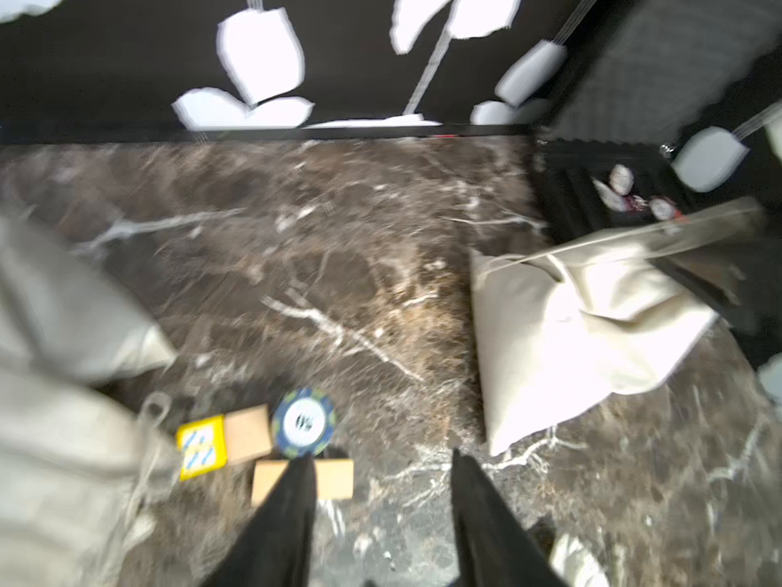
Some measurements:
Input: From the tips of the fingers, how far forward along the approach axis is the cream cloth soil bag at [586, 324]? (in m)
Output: 0.188 meters
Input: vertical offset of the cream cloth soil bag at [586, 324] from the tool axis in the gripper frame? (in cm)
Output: down: 7.9 centimeters
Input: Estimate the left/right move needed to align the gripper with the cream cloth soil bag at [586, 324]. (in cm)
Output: right: 18.4 centimeters
